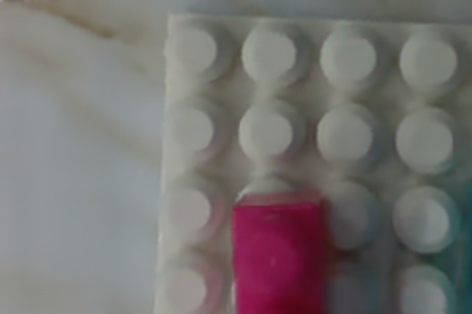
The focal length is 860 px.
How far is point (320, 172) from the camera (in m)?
0.349
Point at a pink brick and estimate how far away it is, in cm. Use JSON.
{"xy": [276, 219], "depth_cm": 29.0}
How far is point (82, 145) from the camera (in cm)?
38.8
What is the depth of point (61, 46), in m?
0.389
